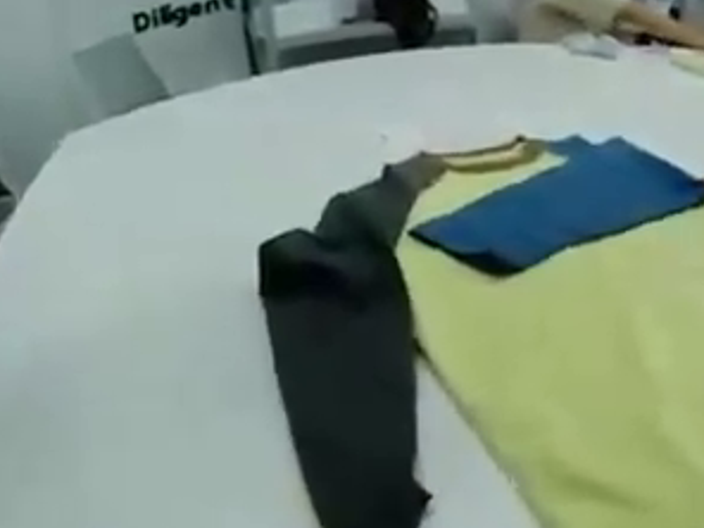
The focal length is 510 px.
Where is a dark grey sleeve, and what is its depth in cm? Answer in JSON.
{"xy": [331, 281], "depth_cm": 30.3}
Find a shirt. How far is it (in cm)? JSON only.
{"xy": [574, 1], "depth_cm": 131.1}
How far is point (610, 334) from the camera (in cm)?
27.5
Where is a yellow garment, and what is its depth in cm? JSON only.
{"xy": [674, 376], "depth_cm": 24.7}
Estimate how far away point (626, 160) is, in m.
0.459
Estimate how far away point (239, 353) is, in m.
0.283
